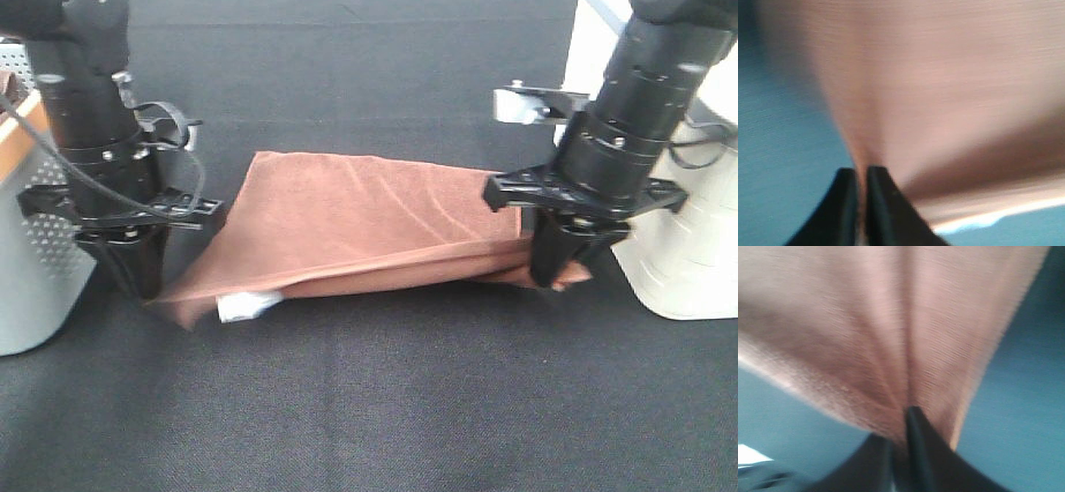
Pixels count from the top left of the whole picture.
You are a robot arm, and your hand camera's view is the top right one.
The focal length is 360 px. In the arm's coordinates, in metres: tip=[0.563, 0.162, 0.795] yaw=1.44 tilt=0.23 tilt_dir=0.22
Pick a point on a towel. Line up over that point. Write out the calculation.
Towel: at (935, 48)
Going straight down, the gripper lands at: (849, 103)
Offset right in the picture ≈ 0.036 m
Offset up in the picture ≈ 0.028 m
Picture right, in the arm's axes = (cos(yaw), sin(yaw)) = (cos(1.44), sin(1.44)) = (0.130, 0.991)
Picture up, in the arm's axes = (-sin(yaw), cos(yaw)) = (-0.991, 0.130)
Move = offset right × picture right + offset up × picture up = 0.036 × (0.130, 0.991) + 0.028 × (-0.991, 0.130) = (-0.023, 0.039) m
Target = tip + move = (0.563, 0.162) + (-0.023, 0.039) = (0.540, 0.201) m
Length of the move = √((-0.023)² + 0.039²) = 0.045 m
Lined up before the move (within 0.02 m)? 0.045 ≥ 0.02, so no
